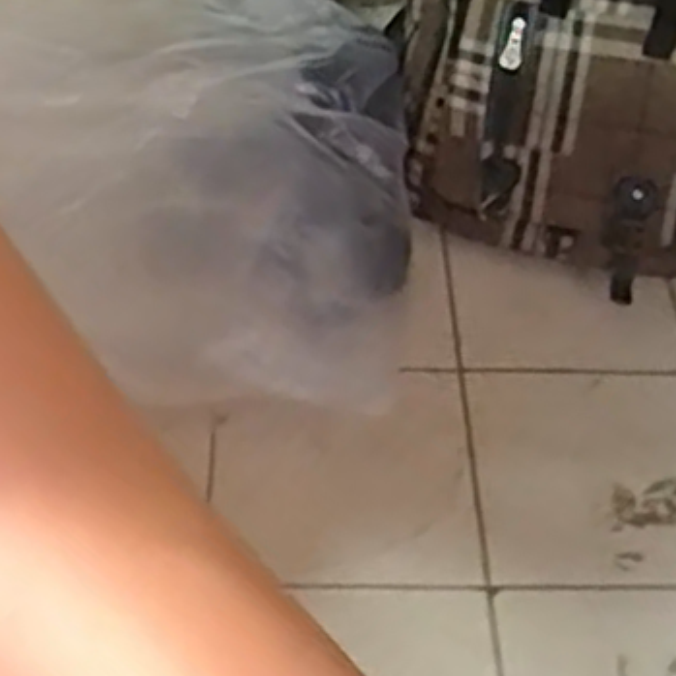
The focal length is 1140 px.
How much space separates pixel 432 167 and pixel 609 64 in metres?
0.175

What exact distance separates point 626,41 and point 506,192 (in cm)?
15.9

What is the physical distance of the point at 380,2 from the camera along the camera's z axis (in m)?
1.306

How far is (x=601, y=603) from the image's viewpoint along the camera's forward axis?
79.7cm

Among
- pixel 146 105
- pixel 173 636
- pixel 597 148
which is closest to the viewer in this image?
pixel 173 636

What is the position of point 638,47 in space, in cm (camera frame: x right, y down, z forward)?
(24.7, -23.9, 92.4)

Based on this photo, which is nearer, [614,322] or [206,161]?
[206,161]

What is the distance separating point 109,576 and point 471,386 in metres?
0.748

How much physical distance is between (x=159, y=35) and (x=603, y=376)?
1.471ft

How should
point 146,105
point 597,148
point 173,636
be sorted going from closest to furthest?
1. point 173,636
2. point 146,105
3. point 597,148

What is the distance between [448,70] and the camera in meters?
0.981

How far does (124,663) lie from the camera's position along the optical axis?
0.628 feet

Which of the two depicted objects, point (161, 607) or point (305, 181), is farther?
point (305, 181)

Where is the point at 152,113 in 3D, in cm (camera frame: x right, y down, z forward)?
(-14.0, -16.9, 85.1)

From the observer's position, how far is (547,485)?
859 mm

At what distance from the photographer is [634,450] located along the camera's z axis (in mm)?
869

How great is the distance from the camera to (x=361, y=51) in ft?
3.165

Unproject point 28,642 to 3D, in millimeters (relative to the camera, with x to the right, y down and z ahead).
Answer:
(-51, 50, 193)

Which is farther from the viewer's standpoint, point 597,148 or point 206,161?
point 597,148

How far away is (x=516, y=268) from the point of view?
3.251 ft

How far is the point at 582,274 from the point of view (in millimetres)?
983

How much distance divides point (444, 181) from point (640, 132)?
171 mm

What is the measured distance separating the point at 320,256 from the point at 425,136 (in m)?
0.196
